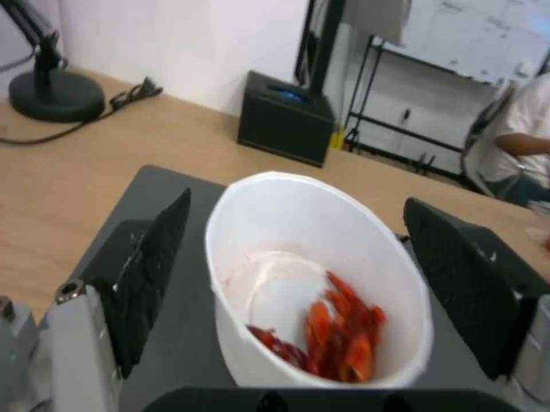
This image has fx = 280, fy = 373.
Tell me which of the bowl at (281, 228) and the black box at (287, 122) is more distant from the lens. the black box
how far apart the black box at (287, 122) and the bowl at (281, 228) 0.268 m
